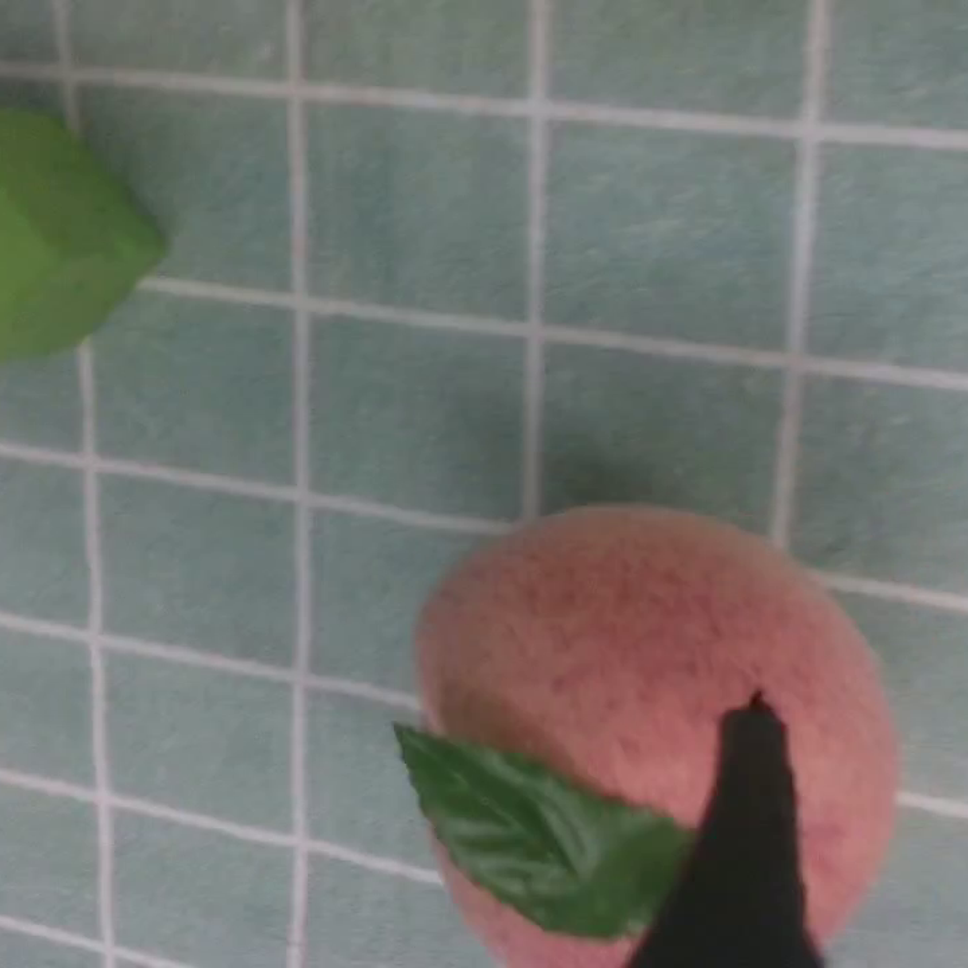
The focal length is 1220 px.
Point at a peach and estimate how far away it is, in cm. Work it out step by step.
Pixel: (611, 627)
Edges: (465, 562), (894, 797)
Apparent size = √((894 − 465)² + (797 − 562)²) = 489 px
Real size ≈ 7.7 cm
Distance = focal length × real size / apparent size = 1220 × 7.7 / 489 = 19.2 cm
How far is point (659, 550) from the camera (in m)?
0.188
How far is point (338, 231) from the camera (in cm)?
23.2
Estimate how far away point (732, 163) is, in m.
0.212
